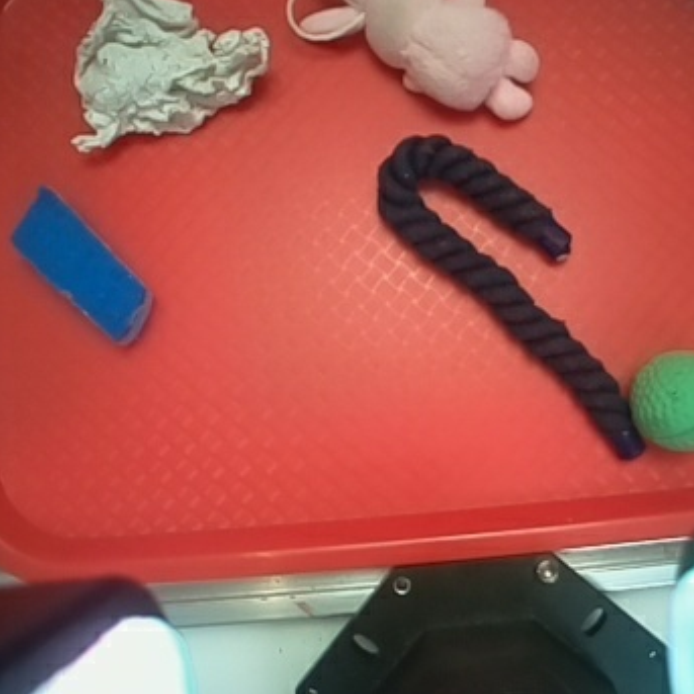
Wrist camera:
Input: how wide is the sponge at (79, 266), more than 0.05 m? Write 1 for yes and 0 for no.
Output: 0
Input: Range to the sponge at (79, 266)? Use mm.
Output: 270
